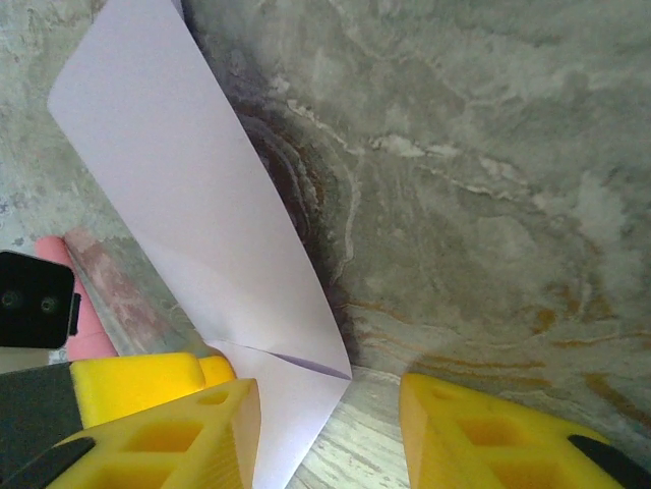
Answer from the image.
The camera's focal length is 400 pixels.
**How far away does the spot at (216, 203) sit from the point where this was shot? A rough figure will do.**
115mm

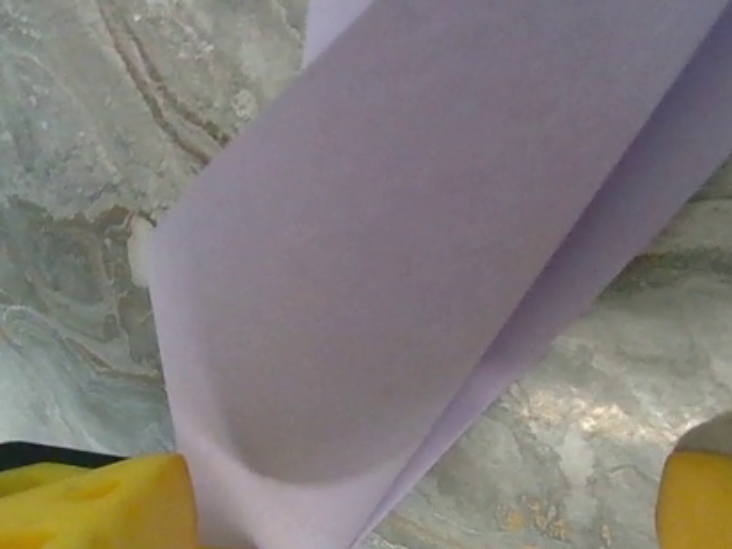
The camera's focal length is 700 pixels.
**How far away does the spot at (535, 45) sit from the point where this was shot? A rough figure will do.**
67mm

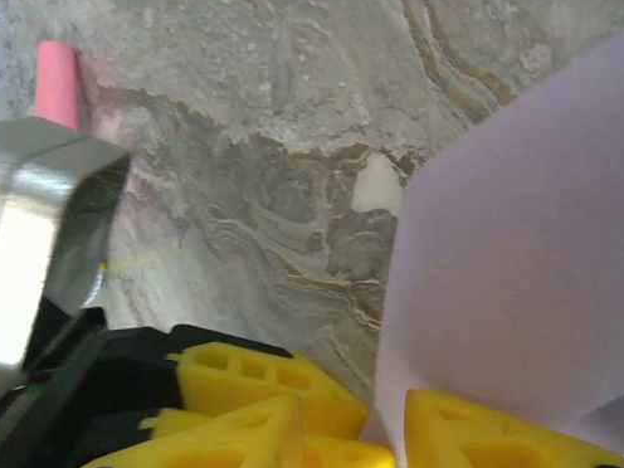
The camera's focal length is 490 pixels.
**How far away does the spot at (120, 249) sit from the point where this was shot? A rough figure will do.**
311mm

